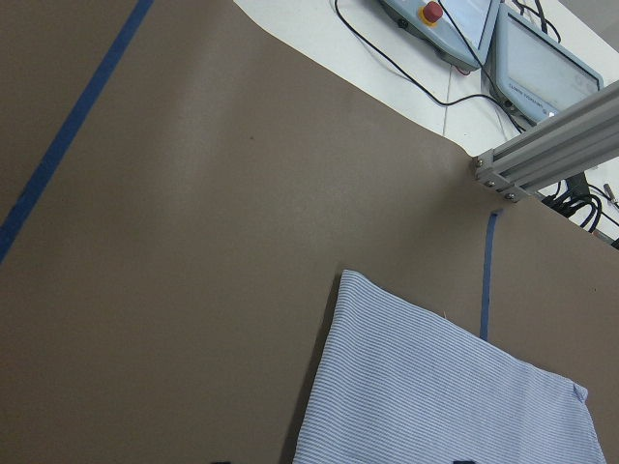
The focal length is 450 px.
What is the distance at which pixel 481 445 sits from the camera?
1.284 feet

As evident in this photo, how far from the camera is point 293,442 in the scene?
31.8cm

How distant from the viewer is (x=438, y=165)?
0.48m

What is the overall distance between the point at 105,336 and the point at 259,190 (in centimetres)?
15.7

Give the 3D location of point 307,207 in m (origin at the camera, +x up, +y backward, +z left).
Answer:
(0.023, -0.384, 0.002)

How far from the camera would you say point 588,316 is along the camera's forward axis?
20.93 inches

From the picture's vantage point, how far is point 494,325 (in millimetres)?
451

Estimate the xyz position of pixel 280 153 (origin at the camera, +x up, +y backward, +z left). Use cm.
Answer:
(7.0, -38.8, 2.6)

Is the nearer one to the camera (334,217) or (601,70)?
(334,217)

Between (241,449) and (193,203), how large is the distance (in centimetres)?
17.5

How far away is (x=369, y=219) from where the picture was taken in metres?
0.41

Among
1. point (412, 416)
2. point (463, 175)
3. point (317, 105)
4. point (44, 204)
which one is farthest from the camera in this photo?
point (463, 175)

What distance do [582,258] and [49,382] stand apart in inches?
22.90

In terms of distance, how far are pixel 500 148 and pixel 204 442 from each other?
1.318ft

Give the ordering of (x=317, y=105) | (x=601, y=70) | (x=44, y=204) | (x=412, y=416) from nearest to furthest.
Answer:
(x=44, y=204), (x=412, y=416), (x=317, y=105), (x=601, y=70)

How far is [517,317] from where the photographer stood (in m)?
0.47

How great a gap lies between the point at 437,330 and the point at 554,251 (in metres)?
0.23

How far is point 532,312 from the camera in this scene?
1.589ft

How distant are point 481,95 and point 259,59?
0.48m

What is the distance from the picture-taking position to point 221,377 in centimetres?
30.7

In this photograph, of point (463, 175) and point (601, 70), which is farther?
point (601, 70)

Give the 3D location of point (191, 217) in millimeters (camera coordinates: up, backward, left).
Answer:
(13, -331, 87)

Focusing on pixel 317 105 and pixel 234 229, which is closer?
pixel 234 229
